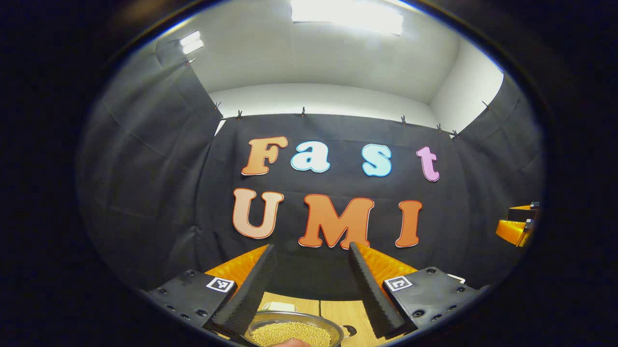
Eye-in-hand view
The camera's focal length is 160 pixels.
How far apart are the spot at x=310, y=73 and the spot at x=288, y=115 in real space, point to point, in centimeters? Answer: around 134.8 centimeters
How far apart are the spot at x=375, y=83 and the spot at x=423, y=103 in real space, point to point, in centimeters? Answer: around 93.9 centimeters
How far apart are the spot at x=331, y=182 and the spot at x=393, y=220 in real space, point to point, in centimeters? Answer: around 39.0 centimeters
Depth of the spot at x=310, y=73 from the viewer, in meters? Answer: around 1.668 meters
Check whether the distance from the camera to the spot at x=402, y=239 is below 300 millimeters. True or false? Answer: false
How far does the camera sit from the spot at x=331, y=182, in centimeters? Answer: around 77.3 centimeters
